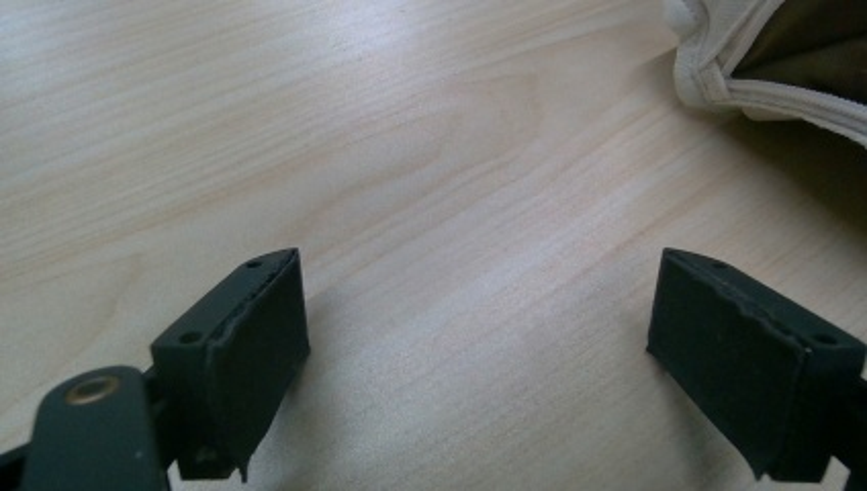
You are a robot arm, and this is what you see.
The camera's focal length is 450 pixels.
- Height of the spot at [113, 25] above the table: 0.00 m.
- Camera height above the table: 0.11 m.
